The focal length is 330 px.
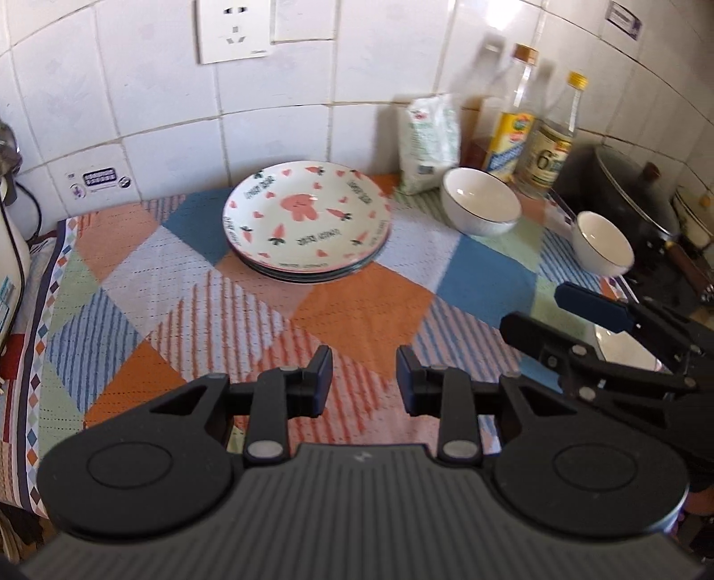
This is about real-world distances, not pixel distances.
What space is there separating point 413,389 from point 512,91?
0.466 meters

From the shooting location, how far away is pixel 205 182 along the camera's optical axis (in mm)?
456

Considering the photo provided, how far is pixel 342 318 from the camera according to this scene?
359 millimetres

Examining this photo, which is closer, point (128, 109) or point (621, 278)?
point (128, 109)

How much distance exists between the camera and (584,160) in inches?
23.65

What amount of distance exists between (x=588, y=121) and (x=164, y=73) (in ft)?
2.469

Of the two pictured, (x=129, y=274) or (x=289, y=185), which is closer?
(x=129, y=274)

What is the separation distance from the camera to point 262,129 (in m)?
0.419

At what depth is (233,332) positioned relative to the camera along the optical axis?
0.334 m

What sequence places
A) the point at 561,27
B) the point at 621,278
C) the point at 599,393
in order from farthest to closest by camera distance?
the point at 621,278
the point at 561,27
the point at 599,393

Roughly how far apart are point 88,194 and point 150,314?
0.858ft

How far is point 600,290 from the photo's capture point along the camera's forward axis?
427 mm

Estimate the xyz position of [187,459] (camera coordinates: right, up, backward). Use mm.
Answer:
(-33, -36, -51)

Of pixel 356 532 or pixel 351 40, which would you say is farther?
pixel 351 40

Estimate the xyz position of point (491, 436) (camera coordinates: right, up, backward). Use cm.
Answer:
(13.1, -16.0, -28.4)

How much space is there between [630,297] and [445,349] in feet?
1.232

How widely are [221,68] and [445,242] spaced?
1.242 feet

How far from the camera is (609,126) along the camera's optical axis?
0.531 meters

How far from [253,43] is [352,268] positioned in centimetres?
29.9

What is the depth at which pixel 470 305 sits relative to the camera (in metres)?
0.386

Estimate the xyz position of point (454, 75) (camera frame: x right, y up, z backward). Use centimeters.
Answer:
(14.1, 29.4, -41.2)

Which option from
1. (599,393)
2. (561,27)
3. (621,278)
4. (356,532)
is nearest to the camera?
(356,532)

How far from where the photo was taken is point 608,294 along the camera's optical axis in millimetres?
424
